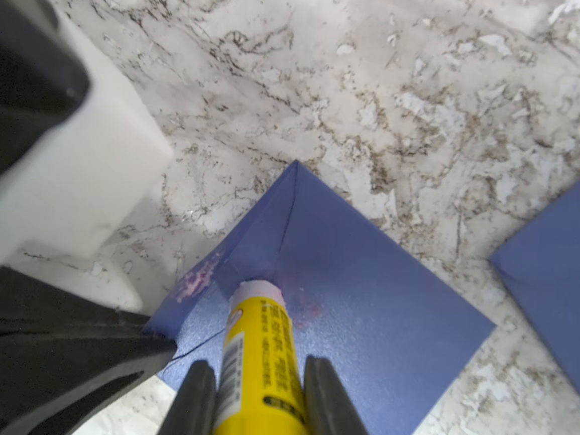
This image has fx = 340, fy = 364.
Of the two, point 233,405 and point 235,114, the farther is point 235,114.
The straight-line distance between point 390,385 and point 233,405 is 4.3 inches.
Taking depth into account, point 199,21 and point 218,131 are 1.8 inches apart.
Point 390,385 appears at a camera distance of 6.3 inches.
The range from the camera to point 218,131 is 5.8 inches.
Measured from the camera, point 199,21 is 5.6 inches away.
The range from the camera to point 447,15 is 6.0 inches.
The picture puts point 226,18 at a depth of 5.7 inches.
